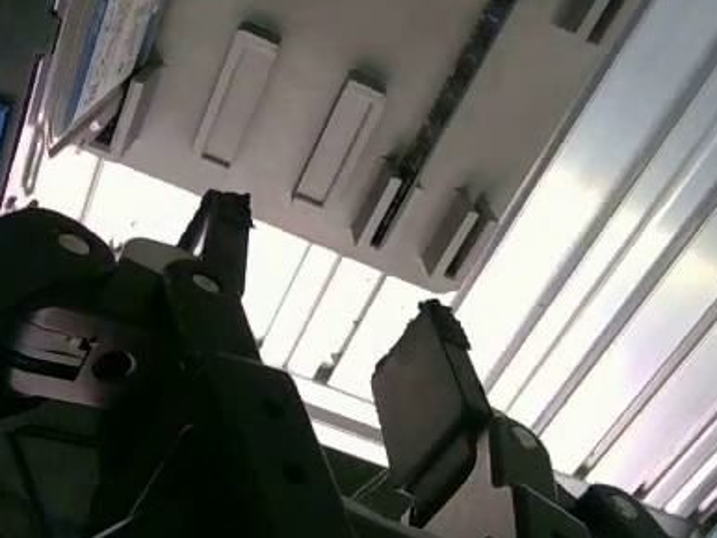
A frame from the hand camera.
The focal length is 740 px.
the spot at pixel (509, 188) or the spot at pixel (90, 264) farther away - The spot at pixel (509, 188).
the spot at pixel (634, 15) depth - 31.7 cm.
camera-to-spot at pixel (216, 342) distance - 9.8 cm.
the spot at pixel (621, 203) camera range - 35.1 cm.
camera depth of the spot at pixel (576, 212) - 35.2 cm.
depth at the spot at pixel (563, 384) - 39.2 cm.
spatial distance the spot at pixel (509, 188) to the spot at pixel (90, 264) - 26.0 cm.
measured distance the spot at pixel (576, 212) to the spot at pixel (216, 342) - 28.2 cm.
